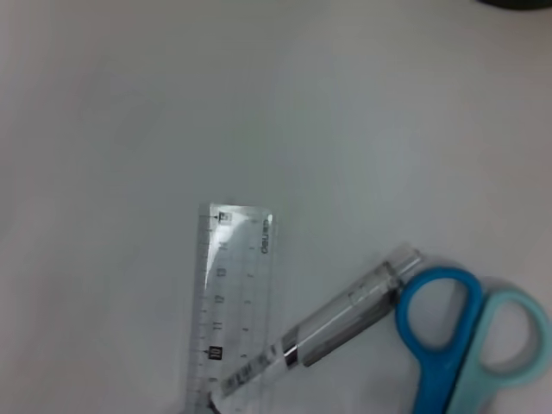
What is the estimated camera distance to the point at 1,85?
23.5cm

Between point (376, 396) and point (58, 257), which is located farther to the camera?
point (58, 257)

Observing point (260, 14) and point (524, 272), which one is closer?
point (524, 272)

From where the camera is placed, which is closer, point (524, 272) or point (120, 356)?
point (524, 272)

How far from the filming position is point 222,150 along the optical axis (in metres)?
0.212

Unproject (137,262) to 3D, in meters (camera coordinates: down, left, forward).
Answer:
(0.022, 0.059, 0.215)

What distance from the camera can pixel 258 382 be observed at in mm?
199

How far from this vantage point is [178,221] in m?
0.213

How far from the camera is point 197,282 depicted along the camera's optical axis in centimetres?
20.3

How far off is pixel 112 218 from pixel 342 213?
96 mm

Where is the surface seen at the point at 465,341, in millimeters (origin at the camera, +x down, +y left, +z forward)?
(47, -65, 186)

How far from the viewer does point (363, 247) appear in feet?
0.649

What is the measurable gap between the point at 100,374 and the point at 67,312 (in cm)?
2.9

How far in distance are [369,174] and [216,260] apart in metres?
0.067

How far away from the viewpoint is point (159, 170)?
0.712 ft

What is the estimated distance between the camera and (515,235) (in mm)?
188

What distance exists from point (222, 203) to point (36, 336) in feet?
0.320

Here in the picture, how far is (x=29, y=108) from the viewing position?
0.231 m

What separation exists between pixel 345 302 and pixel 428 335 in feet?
0.105

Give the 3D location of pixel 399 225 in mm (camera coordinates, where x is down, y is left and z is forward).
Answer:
(6, -44, 196)
